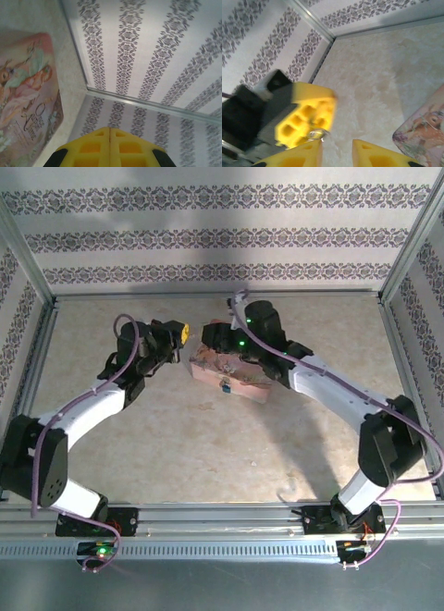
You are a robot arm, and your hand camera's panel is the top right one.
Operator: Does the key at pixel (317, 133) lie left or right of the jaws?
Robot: left
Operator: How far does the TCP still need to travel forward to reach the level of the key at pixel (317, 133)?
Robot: 3.7 cm
